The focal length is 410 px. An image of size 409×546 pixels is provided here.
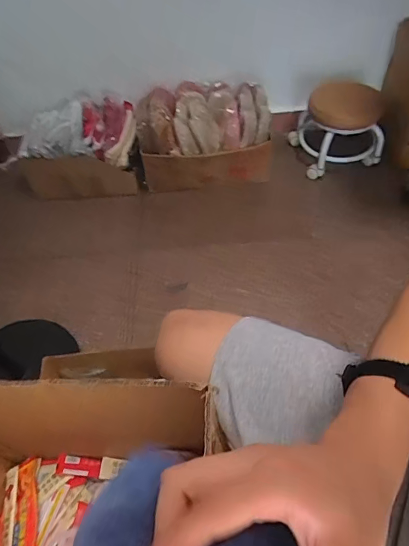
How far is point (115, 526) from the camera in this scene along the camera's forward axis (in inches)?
8.87

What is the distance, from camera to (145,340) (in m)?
1.251

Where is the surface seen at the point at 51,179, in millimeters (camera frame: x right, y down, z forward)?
(-596, -363, 1571)

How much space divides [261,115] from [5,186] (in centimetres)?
116.1

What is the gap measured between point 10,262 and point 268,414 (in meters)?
1.185

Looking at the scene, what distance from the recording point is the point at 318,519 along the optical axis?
0.211 metres

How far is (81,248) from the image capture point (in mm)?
1442

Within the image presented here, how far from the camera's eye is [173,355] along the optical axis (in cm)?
56.3

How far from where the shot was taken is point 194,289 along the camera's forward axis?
1.309m

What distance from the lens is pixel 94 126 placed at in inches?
59.15

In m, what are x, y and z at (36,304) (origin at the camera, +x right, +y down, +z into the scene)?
(-0.548, 0.103, 1.318)

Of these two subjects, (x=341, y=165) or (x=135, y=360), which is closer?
(x=135, y=360)

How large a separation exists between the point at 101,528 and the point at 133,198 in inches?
58.80

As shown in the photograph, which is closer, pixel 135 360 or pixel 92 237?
pixel 135 360

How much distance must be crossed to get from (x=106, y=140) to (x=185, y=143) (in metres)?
0.305

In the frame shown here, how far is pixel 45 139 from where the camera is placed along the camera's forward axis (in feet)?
4.844

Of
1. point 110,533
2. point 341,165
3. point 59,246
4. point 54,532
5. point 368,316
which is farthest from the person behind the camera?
point 341,165

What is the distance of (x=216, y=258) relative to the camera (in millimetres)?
1328

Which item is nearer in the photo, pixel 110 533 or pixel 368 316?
pixel 110 533

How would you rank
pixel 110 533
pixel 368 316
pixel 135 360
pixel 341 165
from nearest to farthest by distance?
pixel 110 533, pixel 135 360, pixel 368 316, pixel 341 165

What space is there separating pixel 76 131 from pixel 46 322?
718 mm

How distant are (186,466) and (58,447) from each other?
55.4cm

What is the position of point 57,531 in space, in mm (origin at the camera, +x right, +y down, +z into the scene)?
(-243, 427, 677)
